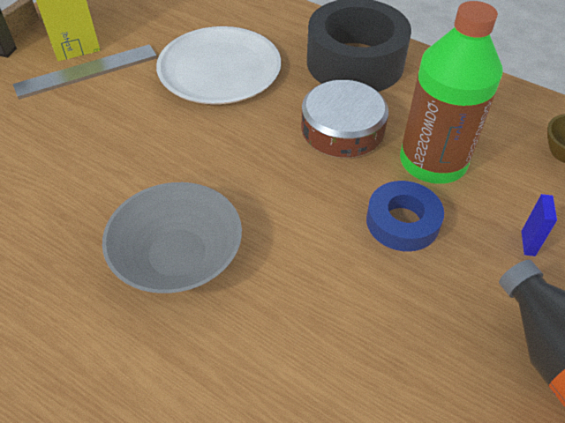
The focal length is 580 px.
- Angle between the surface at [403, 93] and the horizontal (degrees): 0°
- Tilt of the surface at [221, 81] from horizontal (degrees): 0°
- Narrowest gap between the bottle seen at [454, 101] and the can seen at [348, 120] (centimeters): 2 centimetres
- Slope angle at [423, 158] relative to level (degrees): 90°
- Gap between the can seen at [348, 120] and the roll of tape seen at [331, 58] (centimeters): 2 centimetres
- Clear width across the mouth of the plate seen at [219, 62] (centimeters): 13 centimetres
